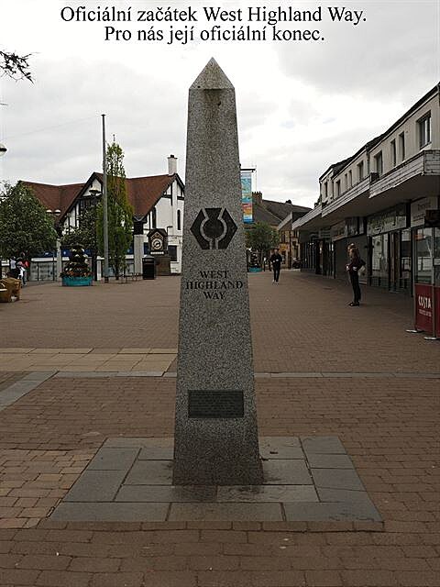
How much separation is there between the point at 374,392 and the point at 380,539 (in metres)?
4.13

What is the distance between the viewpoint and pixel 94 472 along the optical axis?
492 cm

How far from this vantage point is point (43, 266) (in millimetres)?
65438

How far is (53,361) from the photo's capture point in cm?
1030

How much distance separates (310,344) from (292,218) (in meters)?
39.4

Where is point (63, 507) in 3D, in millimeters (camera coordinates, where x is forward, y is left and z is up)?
(4293, 1000, -1370)

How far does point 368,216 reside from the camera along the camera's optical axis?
33.4 meters

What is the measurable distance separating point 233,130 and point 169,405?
3508 millimetres

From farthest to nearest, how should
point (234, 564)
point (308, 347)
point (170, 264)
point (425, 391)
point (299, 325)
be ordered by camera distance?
point (170, 264), point (299, 325), point (308, 347), point (425, 391), point (234, 564)

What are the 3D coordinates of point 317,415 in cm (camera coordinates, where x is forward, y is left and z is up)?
(671, -98, -123)

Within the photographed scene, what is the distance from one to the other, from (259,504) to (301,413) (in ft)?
8.56

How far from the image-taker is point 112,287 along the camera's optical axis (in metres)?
36.0

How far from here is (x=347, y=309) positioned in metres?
19.7

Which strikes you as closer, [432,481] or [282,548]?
[282,548]

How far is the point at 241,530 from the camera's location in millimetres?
3939

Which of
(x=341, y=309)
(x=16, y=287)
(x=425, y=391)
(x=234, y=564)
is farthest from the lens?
(x=16, y=287)

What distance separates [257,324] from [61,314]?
20.6 feet

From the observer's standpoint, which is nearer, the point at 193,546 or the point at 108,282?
the point at 193,546

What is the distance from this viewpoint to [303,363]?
32.5 ft

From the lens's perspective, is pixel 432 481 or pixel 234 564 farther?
pixel 432 481

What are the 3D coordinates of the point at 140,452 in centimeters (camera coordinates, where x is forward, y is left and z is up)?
(538, 64, -128)

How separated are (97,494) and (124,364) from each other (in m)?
5.53

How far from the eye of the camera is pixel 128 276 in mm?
55719
